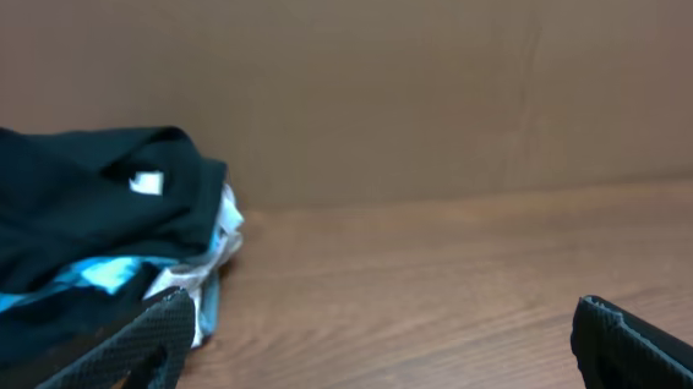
Question: Along the approach direction, how far is the black cloth seen at x=71, y=215 past the fingertips?
Answer: approximately 21.4 centimetres

Question: Is the black cloth seen at x=71, y=215 leftwards compared to the claw? Yes or no?
Answer: yes

